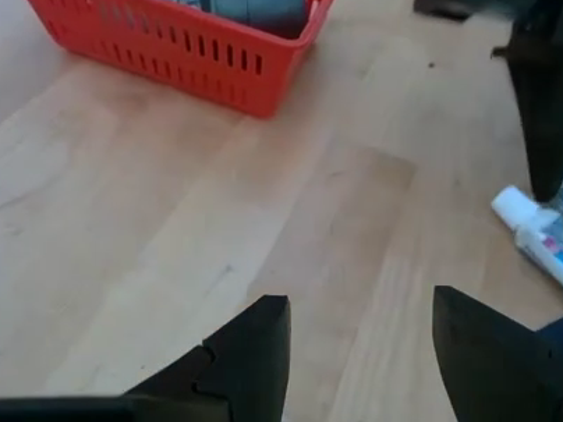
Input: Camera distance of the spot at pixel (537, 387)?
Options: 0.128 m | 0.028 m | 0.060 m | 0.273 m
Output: 0.060 m
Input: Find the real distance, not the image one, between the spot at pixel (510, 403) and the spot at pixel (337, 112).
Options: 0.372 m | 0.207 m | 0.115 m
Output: 0.207 m
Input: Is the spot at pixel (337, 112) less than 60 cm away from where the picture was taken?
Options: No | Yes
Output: Yes
